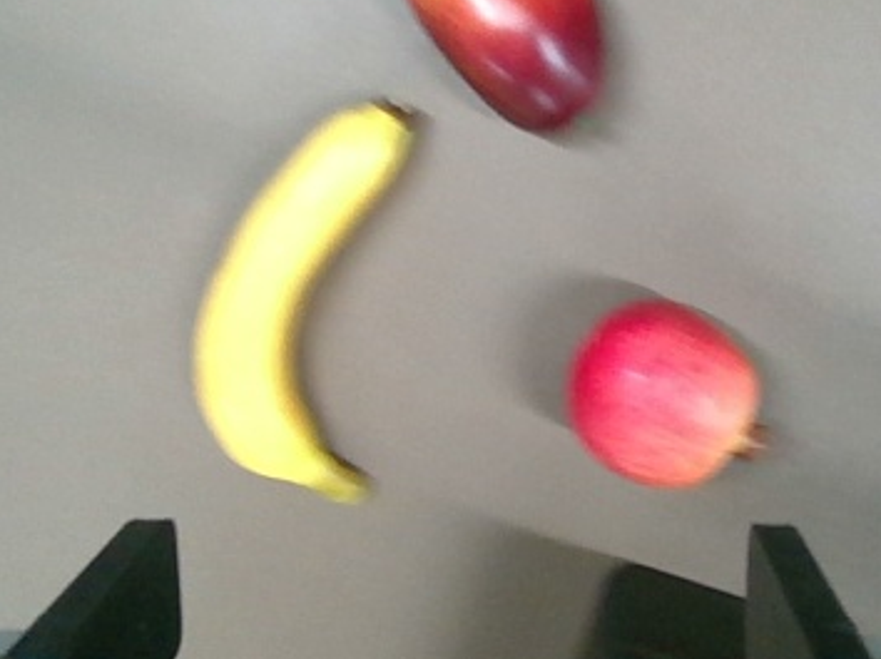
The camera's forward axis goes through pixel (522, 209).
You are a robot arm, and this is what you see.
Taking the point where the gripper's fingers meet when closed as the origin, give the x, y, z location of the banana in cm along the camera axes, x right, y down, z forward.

-8.2, -6.4, 25.9

